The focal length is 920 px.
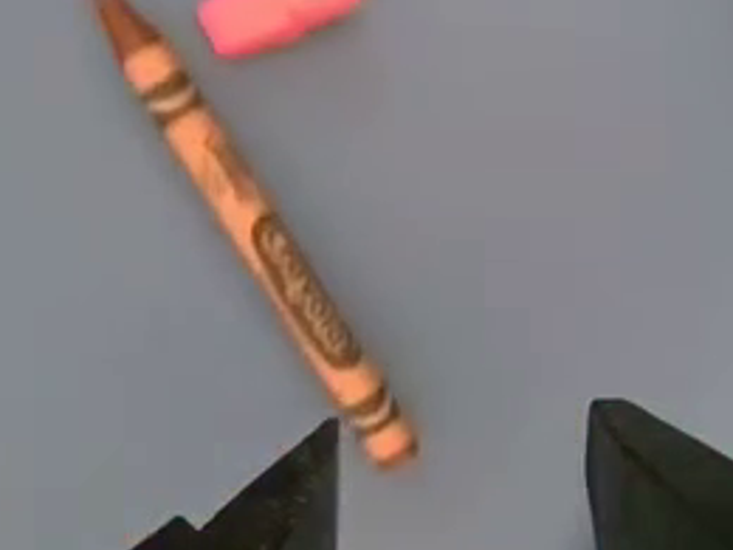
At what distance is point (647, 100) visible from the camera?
6.32 inches

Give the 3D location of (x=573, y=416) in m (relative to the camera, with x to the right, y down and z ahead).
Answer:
(0.038, 0.026, 0.168)

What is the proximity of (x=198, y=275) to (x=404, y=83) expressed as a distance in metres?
0.05

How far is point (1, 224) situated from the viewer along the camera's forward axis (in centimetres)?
15.0

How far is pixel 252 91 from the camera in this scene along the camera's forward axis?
5.97 inches

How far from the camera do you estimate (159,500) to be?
0.16 meters

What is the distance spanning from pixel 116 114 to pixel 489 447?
8.8 cm

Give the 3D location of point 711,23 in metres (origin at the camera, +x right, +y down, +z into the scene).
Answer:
(0.060, -0.044, 0.160)

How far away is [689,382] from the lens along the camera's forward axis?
17.1 centimetres

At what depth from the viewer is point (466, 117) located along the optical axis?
15.7cm

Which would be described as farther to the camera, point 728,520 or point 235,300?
point 235,300

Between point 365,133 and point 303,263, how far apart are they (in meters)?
0.02

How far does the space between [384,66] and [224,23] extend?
0.03 metres

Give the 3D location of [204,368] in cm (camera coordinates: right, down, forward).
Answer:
(-2.8, 1.6, 15.8)

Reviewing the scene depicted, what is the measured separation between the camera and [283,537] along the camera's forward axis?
0.07m

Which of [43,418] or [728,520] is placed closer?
[728,520]

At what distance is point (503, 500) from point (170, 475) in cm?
6.1

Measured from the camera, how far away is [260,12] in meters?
0.14

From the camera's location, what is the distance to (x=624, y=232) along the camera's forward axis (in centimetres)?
16.4

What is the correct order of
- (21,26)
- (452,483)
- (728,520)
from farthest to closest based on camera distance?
(452,483)
(21,26)
(728,520)

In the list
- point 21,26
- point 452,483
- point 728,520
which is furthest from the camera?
point 452,483
